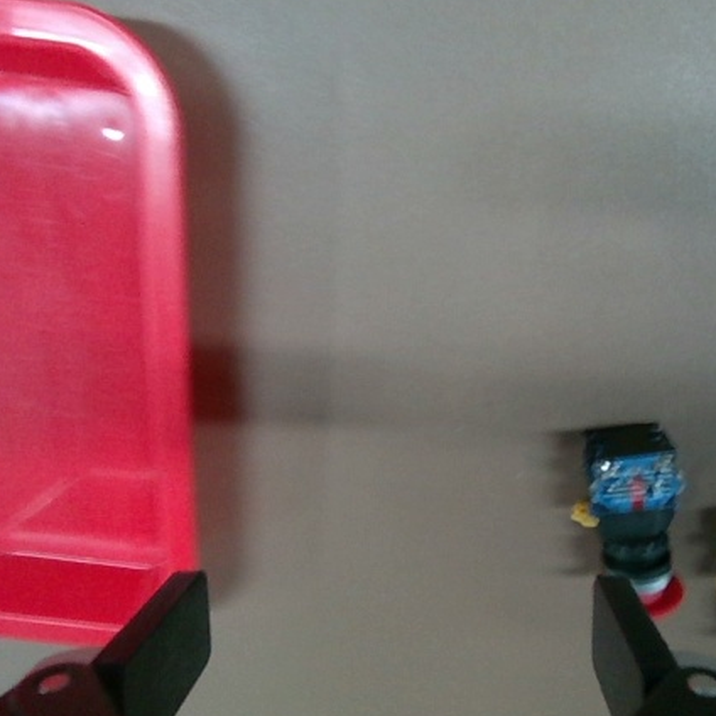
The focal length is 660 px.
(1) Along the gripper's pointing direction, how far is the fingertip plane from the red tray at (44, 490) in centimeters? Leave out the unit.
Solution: 13.6
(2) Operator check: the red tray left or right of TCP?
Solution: left
